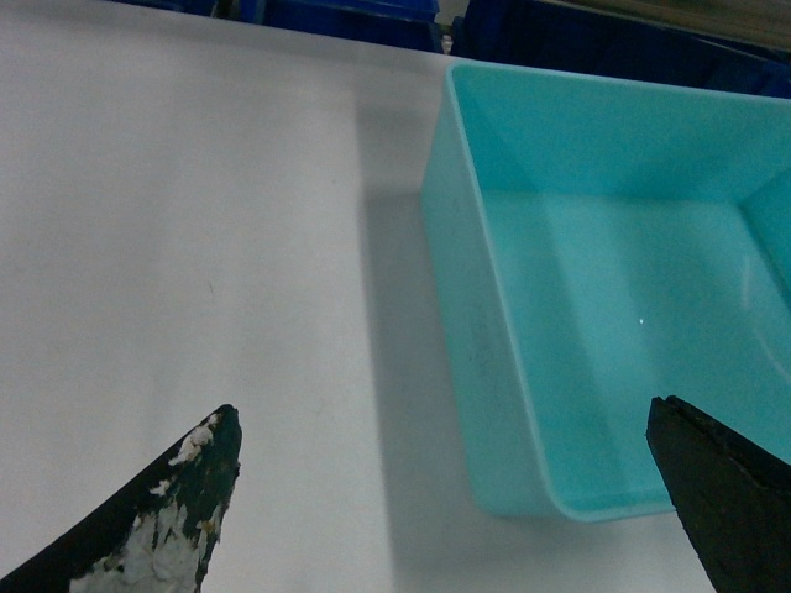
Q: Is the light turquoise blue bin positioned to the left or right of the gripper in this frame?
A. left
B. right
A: B
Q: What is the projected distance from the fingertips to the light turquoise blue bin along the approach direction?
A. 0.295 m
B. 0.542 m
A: A
